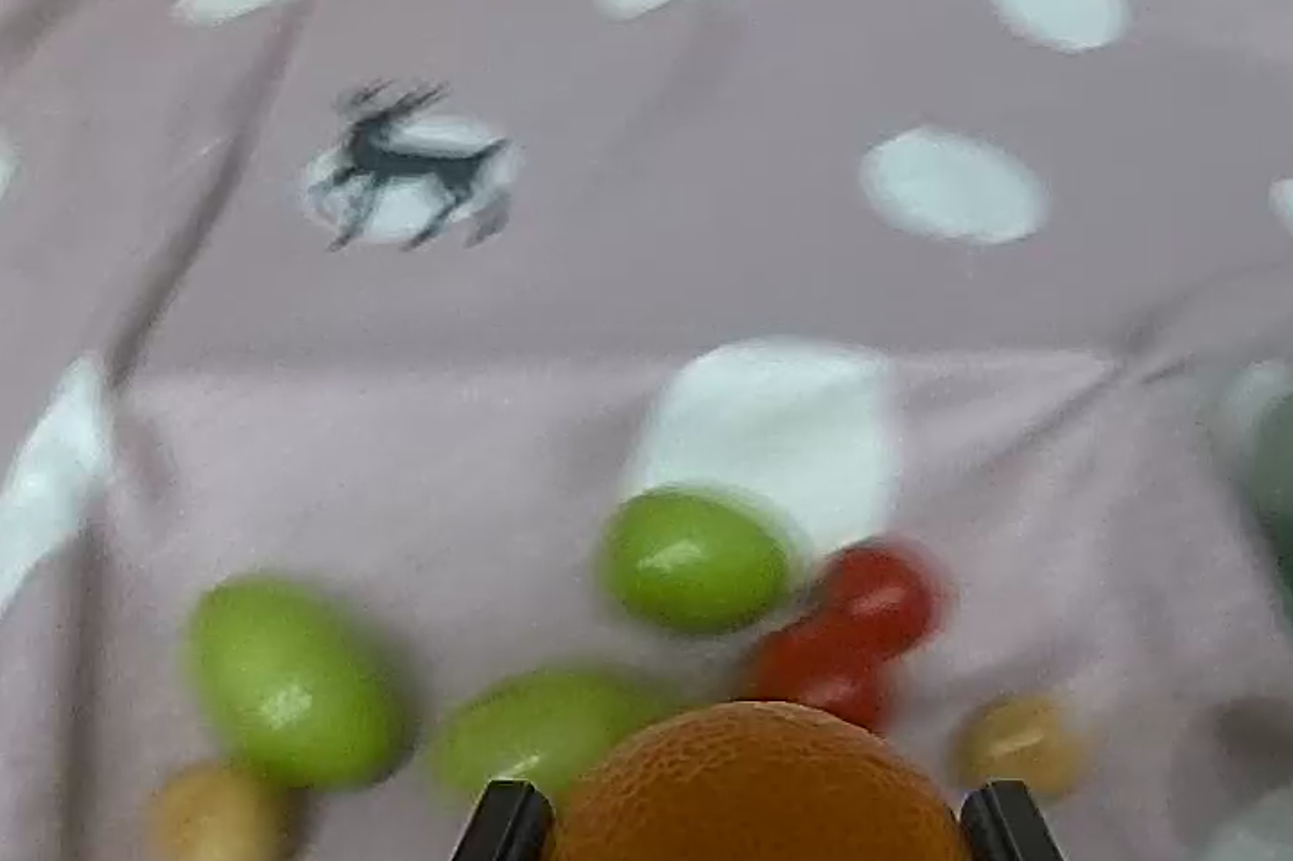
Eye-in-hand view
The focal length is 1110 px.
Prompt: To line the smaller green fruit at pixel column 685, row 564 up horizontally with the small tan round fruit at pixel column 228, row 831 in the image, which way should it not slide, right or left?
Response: right

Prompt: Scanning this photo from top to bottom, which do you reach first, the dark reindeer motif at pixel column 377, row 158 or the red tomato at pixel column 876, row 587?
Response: the dark reindeer motif

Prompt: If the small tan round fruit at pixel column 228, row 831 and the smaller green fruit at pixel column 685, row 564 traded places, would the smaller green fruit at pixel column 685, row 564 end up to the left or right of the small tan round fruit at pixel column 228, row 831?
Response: left

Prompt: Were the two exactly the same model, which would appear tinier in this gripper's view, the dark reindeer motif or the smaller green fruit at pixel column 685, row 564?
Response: the dark reindeer motif

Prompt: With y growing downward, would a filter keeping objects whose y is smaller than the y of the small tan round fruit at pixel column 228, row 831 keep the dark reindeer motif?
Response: yes

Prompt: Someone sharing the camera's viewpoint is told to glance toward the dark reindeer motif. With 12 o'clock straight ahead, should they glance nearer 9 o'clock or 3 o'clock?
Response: 9 o'clock

